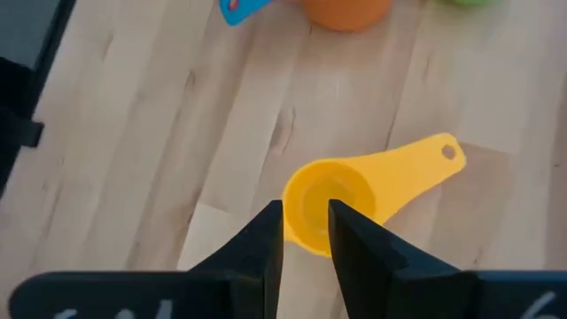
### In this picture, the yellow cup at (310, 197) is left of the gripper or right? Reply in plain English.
Right, no doubt.

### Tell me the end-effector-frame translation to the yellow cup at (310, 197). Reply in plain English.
You'd move 0.011 m right, 0.040 m down and 0.089 m forward.

